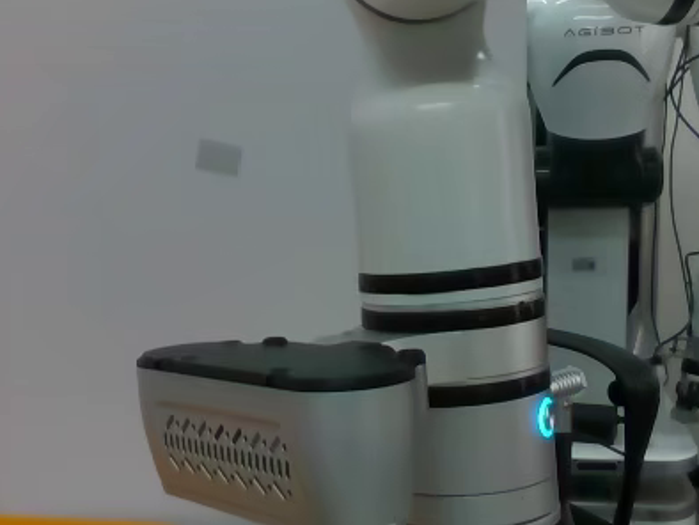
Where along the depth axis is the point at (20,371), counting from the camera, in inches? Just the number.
29.7
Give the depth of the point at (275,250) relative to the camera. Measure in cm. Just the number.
72.3
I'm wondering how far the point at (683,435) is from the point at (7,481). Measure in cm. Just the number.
191.8
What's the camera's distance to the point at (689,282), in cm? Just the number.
227.3
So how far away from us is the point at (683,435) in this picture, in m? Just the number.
2.407
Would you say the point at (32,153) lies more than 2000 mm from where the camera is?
No
